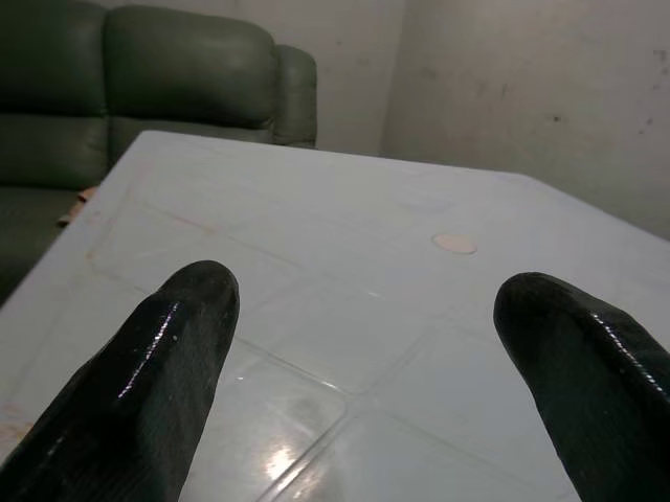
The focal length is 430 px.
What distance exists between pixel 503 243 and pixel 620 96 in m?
0.567

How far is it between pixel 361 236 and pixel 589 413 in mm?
381

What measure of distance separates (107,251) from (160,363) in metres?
0.318

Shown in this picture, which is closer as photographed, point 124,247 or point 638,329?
point 638,329

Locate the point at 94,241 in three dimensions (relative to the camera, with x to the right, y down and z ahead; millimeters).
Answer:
(-203, -6, 349)

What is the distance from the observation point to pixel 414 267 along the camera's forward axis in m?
0.404

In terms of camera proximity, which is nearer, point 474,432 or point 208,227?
point 474,432

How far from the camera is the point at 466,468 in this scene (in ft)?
0.682

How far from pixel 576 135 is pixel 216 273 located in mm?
991

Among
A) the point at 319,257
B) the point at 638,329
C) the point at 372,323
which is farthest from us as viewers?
the point at 319,257

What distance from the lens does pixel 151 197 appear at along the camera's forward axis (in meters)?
0.452

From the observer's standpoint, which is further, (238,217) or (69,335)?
(238,217)

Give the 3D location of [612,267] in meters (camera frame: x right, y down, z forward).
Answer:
(0.323, 0.022, 0.494)

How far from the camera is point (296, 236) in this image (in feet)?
1.382

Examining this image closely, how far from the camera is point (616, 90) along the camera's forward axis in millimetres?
833

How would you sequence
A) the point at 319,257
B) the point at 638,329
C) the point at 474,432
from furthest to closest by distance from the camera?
the point at 319,257, the point at 474,432, the point at 638,329

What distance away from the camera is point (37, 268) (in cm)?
29.9

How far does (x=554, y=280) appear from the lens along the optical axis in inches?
3.48

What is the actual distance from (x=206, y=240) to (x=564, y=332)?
1.143ft

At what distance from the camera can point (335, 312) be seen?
31.3 cm

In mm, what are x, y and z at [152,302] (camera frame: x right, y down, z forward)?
(-33, 10, 75)

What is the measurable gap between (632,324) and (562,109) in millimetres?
1009

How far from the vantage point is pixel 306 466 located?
0.195m
